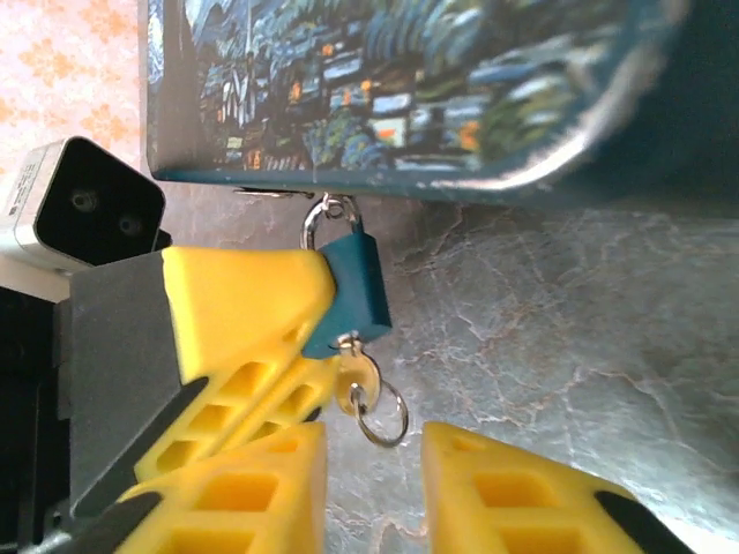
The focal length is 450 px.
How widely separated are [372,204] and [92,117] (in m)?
0.58

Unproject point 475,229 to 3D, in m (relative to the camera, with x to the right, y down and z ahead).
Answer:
(0.031, -0.013, 0.138)

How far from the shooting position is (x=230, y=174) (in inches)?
3.90

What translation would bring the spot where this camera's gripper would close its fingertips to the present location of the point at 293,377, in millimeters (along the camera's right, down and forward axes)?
(-20, -9, 20)

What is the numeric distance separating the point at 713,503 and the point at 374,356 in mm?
113

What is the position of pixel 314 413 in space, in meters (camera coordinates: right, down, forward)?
(-0.017, 0.040, 0.129)

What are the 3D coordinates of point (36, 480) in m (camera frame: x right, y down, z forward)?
(-0.077, 0.047, 0.102)

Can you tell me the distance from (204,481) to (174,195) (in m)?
0.41

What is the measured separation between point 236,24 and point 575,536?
0.363 feet

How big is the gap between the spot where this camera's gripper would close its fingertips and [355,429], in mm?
104

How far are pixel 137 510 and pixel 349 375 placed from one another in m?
0.07

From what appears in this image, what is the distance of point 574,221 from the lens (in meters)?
0.11

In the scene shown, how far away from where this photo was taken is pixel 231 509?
0.07 m

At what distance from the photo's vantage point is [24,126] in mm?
548

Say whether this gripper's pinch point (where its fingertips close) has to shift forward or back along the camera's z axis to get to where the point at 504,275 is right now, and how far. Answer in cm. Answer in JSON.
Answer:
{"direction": "forward", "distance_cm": 3.6}

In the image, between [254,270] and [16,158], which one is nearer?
[254,270]

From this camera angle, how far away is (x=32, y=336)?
0.12 meters

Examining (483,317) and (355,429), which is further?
(355,429)

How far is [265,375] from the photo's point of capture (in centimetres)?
10.5

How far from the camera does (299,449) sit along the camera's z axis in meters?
0.08

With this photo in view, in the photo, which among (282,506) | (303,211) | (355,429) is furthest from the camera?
(303,211)

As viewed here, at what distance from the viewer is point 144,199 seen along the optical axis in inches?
6.80

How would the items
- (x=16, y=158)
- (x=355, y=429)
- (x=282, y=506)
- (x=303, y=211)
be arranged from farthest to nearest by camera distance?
1. (x=16, y=158)
2. (x=303, y=211)
3. (x=355, y=429)
4. (x=282, y=506)

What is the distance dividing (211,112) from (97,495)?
0.09 metres

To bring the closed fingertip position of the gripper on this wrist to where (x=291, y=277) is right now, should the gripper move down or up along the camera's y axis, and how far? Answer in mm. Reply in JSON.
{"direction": "up", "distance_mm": 34}

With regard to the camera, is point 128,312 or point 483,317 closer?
point 128,312

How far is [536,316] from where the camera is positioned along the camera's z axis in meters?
0.12
